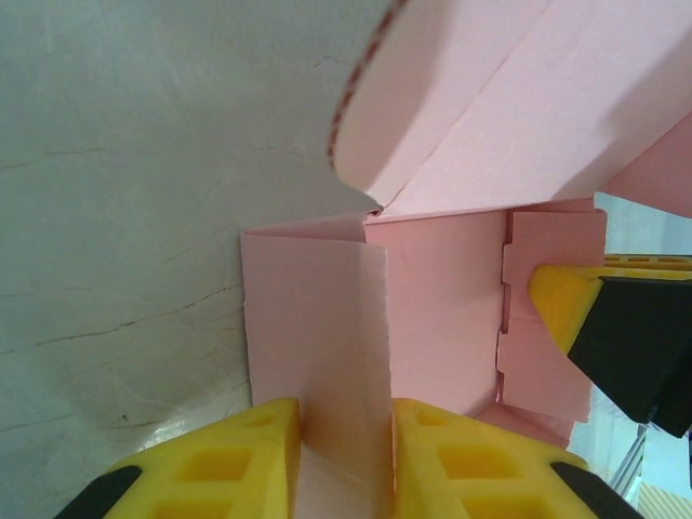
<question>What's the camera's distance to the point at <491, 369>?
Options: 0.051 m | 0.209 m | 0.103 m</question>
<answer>0.209 m</answer>
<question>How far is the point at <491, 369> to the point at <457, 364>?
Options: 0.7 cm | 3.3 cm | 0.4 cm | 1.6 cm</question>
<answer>3.3 cm</answer>
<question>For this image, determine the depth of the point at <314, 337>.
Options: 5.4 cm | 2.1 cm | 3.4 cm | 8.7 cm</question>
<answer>8.7 cm</answer>
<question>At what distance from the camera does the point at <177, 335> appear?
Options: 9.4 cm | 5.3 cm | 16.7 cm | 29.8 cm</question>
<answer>9.4 cm</answer>
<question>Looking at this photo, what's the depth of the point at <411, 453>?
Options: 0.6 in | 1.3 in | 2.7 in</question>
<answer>2.7 in</answer>
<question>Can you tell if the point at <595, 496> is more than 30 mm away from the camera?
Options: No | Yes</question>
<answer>Yes</answer>
